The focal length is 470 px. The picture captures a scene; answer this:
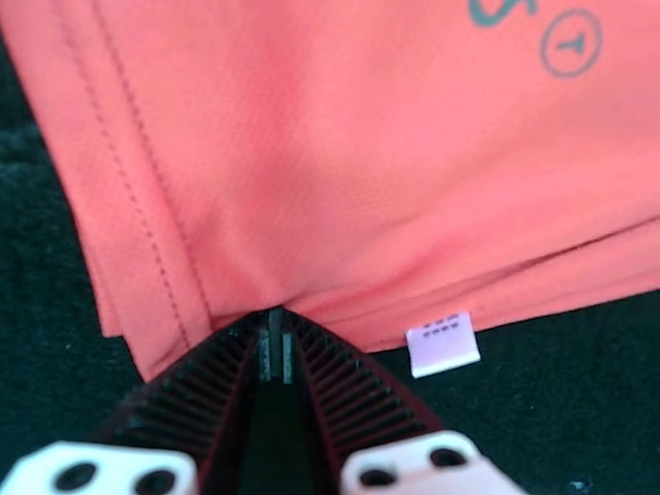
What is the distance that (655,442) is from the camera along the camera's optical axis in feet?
0.478

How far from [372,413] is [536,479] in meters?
0.101

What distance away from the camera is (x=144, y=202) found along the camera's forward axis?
0.313 ft

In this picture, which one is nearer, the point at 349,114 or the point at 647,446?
the point at 349,114

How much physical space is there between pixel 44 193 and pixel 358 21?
76 millimetres

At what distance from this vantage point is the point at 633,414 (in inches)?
5.56

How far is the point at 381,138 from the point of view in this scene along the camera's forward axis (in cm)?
9.8

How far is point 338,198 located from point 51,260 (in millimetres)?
69

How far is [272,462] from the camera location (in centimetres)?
14.1

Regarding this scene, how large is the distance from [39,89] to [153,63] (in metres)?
0.021

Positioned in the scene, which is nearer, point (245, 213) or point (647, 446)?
point (245, 213)

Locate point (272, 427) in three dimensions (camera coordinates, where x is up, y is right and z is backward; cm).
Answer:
(-5.4, -1.3, -13.6)

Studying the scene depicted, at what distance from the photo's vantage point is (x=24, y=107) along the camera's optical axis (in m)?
0.095

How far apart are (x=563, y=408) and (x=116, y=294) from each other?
5.07 inches

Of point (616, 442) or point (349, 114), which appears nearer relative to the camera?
point (349, 114)

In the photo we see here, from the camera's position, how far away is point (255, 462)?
0.141 m

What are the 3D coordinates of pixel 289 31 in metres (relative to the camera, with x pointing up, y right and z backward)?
(0.040, -0.006, -0.089)

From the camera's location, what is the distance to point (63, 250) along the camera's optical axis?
11.0cm

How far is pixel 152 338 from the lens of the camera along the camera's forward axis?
4.31 inches

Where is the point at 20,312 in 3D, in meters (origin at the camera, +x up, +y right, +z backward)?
(-0.018, -0.074, -0.116)
